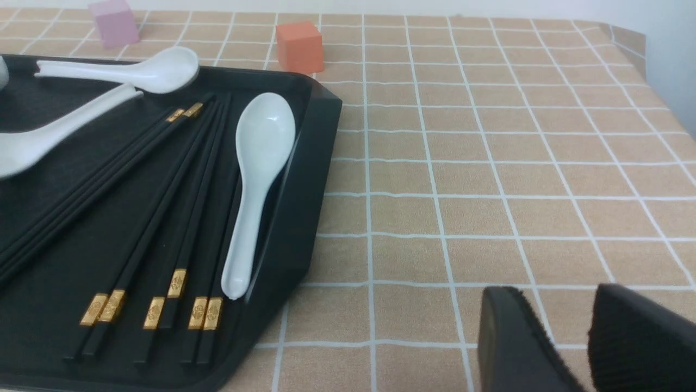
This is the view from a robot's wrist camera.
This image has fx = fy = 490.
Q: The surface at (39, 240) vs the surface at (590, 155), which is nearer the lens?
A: surface at (39, 240)
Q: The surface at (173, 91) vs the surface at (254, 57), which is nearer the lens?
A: surface at (173, 91)
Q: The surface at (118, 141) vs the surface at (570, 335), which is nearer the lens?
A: surface at (570, 335)
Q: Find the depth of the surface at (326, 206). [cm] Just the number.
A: 36
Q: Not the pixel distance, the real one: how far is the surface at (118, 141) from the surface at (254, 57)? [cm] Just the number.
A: 19
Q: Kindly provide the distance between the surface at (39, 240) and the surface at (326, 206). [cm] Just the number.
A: 19
